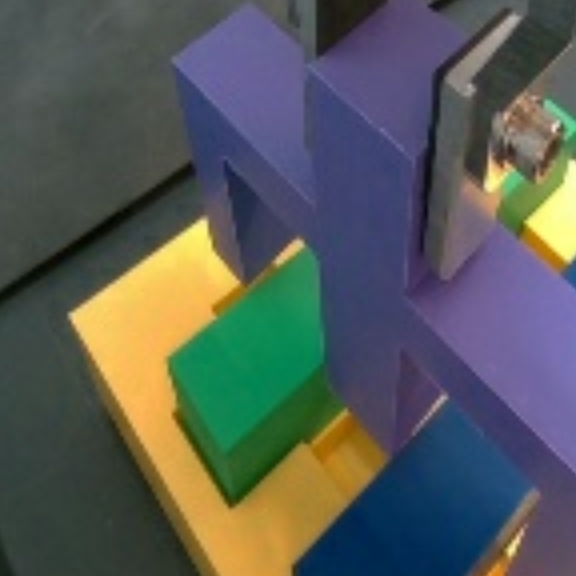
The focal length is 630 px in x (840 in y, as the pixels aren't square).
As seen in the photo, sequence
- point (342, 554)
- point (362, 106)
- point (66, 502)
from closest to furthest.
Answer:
point (362, 106), point (342, 554), point (66, 502)

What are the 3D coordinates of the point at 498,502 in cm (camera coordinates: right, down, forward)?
(6.7, 5.2, 19.4)

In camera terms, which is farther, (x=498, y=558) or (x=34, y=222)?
(x=34, y=222)

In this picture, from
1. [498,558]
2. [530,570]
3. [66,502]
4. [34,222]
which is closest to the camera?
[530,570]

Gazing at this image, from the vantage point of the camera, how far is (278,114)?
0.580 ft

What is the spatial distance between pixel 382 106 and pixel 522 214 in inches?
7.08

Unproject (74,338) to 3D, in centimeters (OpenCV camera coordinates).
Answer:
(-10.9, 1.9, 33.5)

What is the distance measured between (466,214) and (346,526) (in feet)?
0.315

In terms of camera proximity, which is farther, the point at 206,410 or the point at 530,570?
the point at 206,410

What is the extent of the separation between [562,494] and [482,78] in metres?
0.070

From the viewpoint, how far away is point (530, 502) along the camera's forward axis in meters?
0.201

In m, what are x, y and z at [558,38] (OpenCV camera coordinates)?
(0.044, -0.030, 0.097)

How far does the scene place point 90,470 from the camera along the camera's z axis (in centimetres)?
29.7

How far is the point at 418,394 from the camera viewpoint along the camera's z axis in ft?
0.612

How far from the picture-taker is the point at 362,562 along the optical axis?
0.187 meters

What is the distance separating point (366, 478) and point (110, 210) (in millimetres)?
194

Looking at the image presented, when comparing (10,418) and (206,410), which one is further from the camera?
(10,418)

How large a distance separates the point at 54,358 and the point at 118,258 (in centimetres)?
5.6

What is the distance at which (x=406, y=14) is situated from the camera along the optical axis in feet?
0.458

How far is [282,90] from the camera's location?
0.181 m

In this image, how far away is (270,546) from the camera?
219 millimetres

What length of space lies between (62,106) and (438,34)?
10.52 inches

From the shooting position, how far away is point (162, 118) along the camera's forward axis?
376 mm
